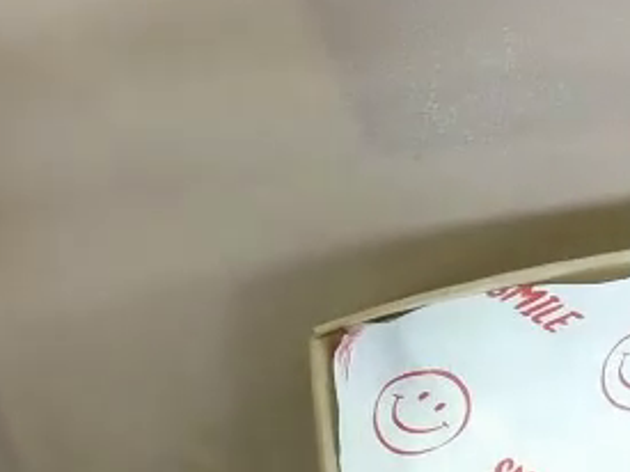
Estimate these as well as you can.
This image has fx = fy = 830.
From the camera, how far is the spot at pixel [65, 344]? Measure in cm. 14.8 cm.
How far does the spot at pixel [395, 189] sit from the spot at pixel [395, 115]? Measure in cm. 1.3 cm.
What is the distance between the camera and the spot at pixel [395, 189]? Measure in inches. 5.7 in.
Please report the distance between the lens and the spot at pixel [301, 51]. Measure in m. 0.141 m.
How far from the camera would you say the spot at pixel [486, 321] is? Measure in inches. 5.7 in.
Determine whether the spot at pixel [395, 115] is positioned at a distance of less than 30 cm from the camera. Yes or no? Yes.
